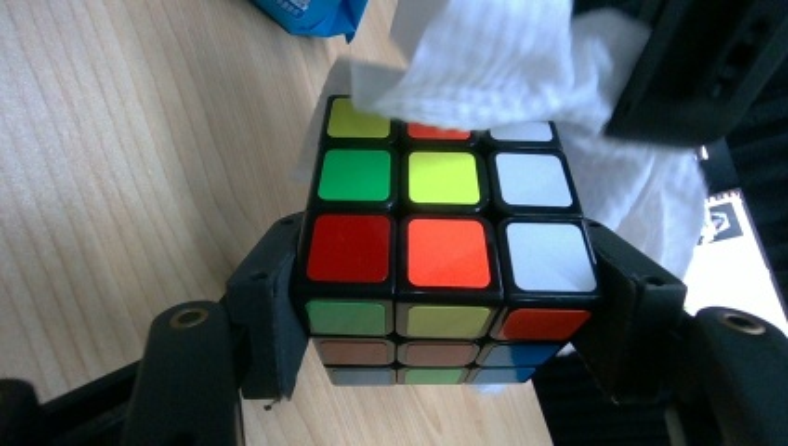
Query: Hit the white wipe at pixel (x=519, y=64) from its right side, as seen in the image: would it move toward the picture's middle?
Result: yes
Query: In standard image coordinates, where y grows downward, which of the puzzle cube at pixel (x=446, y=251) or the white wipe at pixel (x=519, y=64) has the larger y value?
Result: the puzzle cube
